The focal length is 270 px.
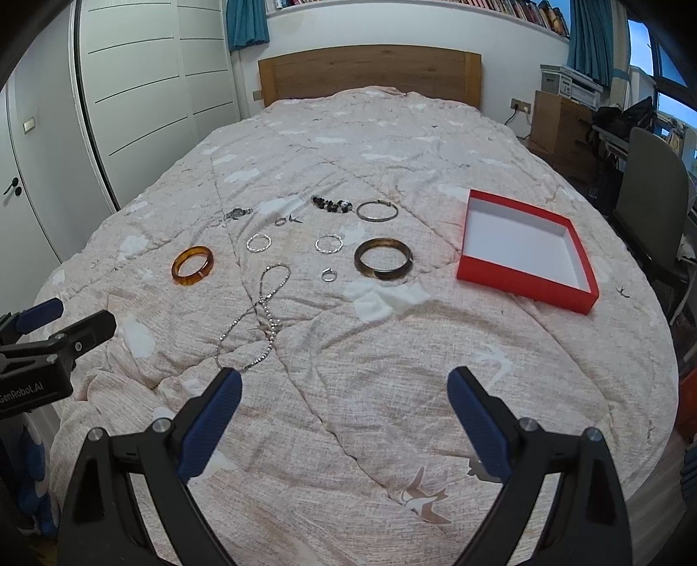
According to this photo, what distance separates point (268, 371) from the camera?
248mm

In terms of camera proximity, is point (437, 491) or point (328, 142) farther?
point (328, 142)

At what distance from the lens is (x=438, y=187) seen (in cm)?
48.8

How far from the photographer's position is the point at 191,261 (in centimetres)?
39.0

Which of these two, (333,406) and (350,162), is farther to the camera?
(350,162)

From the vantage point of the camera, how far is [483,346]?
23.8cm

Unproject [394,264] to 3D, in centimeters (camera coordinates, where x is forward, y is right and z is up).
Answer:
(34.1, 6.4, 3.7)

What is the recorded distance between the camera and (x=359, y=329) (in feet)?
0.890

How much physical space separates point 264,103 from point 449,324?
214.2 cm

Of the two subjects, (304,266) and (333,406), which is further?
(304,266)

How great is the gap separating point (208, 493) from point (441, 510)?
7.63 inches

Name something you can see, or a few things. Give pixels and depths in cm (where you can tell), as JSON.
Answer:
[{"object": "beaded bracelet", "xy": [333, 205]}, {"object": "dark bangle", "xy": [384, 260]}, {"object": "thin silver bangle", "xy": [377, 211]}, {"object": "red box", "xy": [525, 255], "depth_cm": 34.3}]

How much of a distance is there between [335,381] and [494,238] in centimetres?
33.2

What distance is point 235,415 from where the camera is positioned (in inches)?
8.54

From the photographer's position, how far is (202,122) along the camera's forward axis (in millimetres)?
1330

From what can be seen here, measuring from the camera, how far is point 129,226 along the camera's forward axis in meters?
0.498

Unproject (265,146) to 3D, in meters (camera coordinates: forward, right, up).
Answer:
(0.816, -0.283, 0.522)

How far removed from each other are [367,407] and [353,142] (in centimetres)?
80.9
